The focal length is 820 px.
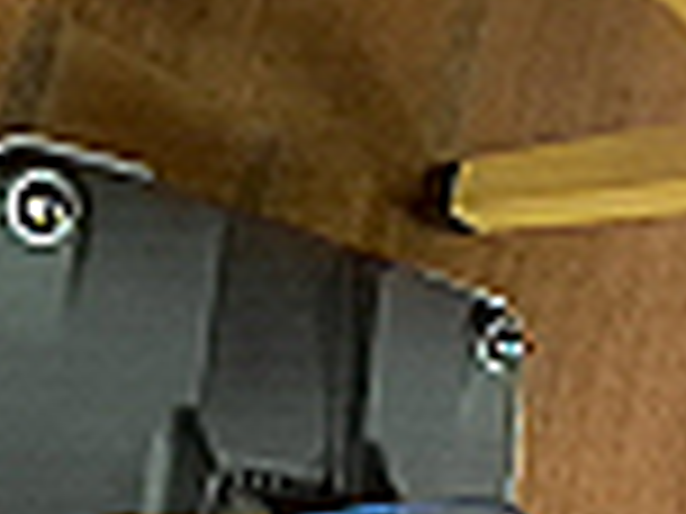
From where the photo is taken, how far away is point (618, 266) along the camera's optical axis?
1598mm

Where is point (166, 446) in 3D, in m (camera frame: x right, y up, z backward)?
(-0.142, -0.154, -0.645)

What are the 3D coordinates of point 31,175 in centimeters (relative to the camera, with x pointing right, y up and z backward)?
(-23.5, 6.3, -59.4)

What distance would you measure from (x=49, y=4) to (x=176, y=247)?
0.407 meters

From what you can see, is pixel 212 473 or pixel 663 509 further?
pixel 663 509

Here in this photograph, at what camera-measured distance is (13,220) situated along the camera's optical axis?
0.588 metres

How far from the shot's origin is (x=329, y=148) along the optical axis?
1.173 metres

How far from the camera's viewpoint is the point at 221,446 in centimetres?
72.4

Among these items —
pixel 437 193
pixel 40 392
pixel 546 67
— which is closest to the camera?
pixel 40 392

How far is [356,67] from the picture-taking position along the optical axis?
120.7 centimetres

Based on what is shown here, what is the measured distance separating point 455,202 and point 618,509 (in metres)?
0.736

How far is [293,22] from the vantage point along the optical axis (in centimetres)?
113.6

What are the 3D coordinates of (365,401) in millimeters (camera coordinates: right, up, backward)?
(20, -142, -813)

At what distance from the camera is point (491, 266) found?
4.539 feet

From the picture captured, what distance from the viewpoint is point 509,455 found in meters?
0.942

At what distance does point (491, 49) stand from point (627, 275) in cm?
51.5

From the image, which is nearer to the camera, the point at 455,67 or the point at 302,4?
the point at 302,4

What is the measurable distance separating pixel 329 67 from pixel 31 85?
0.439 m

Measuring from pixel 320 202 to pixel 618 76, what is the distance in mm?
720

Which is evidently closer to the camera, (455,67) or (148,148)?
(148,148)

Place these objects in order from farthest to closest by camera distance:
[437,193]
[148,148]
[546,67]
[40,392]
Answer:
[546,67] → [437,193] → [148,148] → [40,392]

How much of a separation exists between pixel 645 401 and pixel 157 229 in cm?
123.8

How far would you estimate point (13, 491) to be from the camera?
572mm
